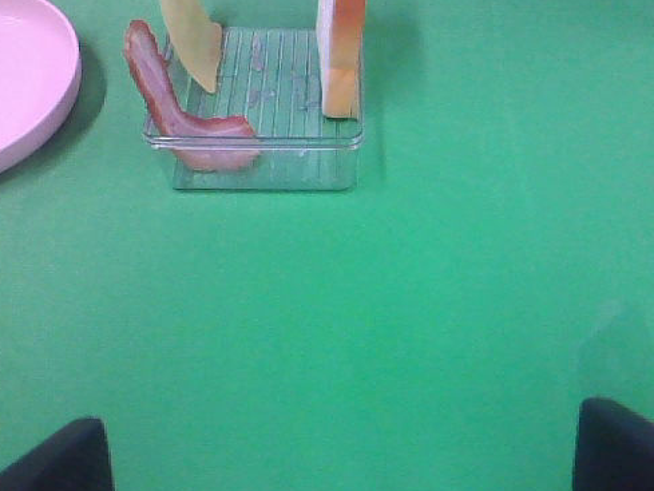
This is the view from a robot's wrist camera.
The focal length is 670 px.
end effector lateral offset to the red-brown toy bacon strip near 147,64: 104 millimeters to the left
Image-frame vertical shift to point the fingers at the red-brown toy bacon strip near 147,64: up
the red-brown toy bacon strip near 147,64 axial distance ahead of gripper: 322 millimeters
